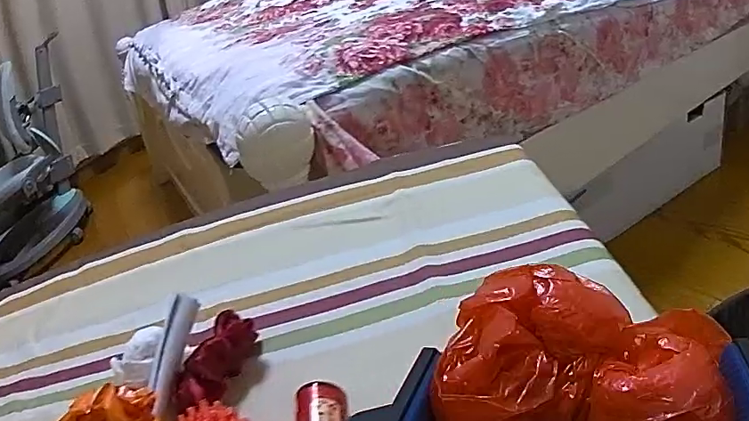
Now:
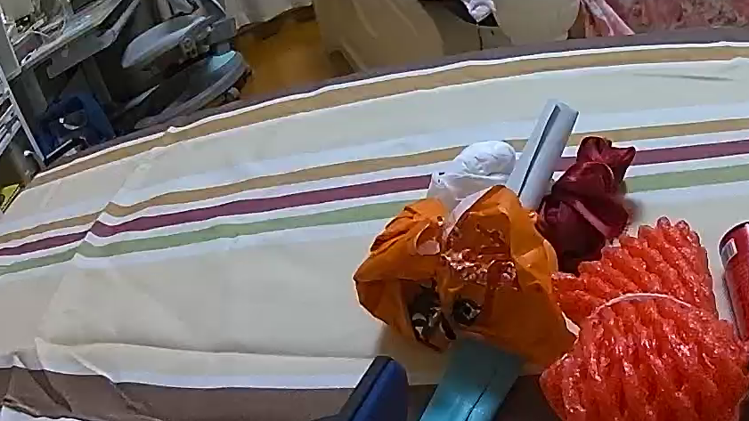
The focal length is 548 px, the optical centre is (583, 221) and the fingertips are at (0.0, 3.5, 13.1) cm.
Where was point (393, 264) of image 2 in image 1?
out of view
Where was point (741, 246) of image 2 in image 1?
[302, 406]
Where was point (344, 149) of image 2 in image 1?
[92, 326]
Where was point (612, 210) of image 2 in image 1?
[241, 375]
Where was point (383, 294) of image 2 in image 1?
out of view
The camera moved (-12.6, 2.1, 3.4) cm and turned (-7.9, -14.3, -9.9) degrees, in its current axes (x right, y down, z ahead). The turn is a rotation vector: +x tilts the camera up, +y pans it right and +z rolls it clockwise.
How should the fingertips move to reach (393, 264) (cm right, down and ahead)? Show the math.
Match in image 1: out of view, so can't triangulate
Depth by eye ≈ 16.1 cm
Right of the camera ≈ -5.9 cm
Down from the camera ≈ 1.3 cm
Offset = (right, down, depth) − fingertips = (-5.9, 1.3, 16.1) − (0.0, 3.5, 13.1) = (-5.9, -2.2, 3.0) cm
Would closing now pinch that exact spot? no
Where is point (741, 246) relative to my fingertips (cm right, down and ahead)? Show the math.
Match in image 1: (302, 406)
Lens distortion: too large to triangulate
Depth by eye ≈ 18.7 cm
Right of the camera = (x − centre x) × depth / focal length = (741 − 583) × 18.7 / 548 = 5.4 cm
Down from the camera = (y − centre y) × depth / focal length = (246 − 221) × 18.7 / 548 = 0.9 cm
Offset = (right, down, depth) − fingertips = (5.4, 0.9, 18.7) − (0.0, 3.5, 13.1) = (5.4, -2.6, 5.6) cm
Would closing now pinch that exact spot? no
